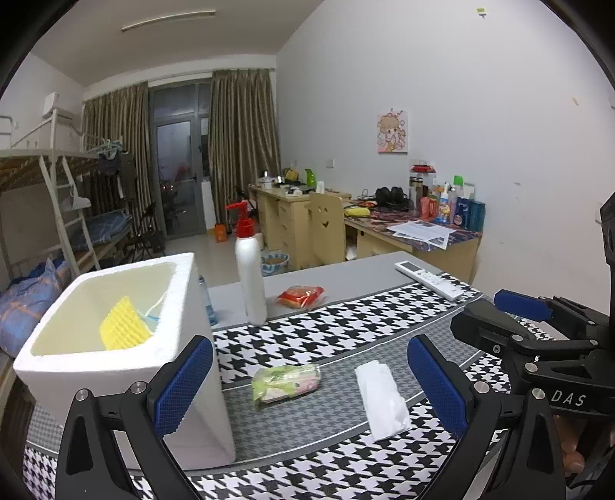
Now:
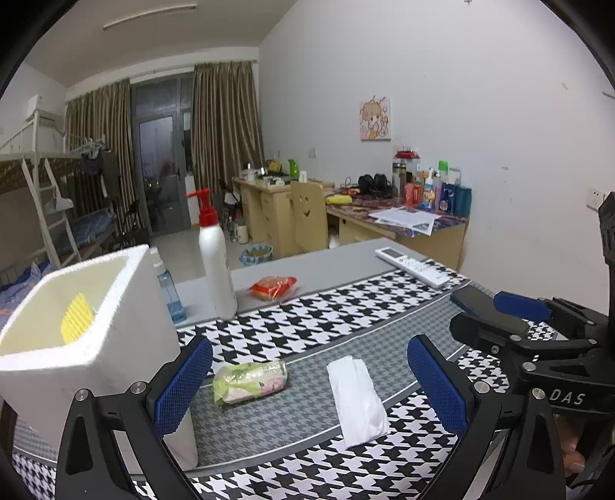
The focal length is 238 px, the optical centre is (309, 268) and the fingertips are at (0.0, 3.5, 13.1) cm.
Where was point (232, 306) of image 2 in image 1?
[263, 312]
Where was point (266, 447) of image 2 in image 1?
[301, 442]
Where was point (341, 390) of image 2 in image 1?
[369, 391]
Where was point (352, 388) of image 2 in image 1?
[378, 389]
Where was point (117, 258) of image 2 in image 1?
[161, 264]
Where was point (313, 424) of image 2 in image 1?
[343, 421]
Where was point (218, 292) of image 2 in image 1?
[252, 299]
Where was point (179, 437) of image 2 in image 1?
[224, 433]
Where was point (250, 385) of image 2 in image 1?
[287, 386]
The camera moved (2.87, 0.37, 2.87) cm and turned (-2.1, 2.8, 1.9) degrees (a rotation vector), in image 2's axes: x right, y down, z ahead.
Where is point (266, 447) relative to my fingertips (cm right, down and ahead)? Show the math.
In image 1: (301, 442)
Lens distortion: too large to triangulate
Depth by eye ≈ 17.6 cm
Right of the camera ≈ -4.1 cm
Down from the camera ≈ 17.1 cm
From the fingertips = (right, down, depth) - fingertips = (-4.1, 17.1, 17.6) - (0.0, 3.5, 13.1) = (-4.1, 13.6, 4.5) cm
Between the fingers? no
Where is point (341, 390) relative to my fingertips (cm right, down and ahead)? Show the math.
In image 1: (369, 391)
Lens distortion: too large to triangulate
Depth by eye ≈ 22.6 cm
Right of the camera ≈ 3.4 cm
Down from the camera ≈ 13.0 cm
From the fingertips = (right, down, depth) - fingertips = (3.4, 13.0, 22.6) - (0.0, 3.5, 13.1) = (3.4, 9.5, 9.5) cm
Between the fingers? no
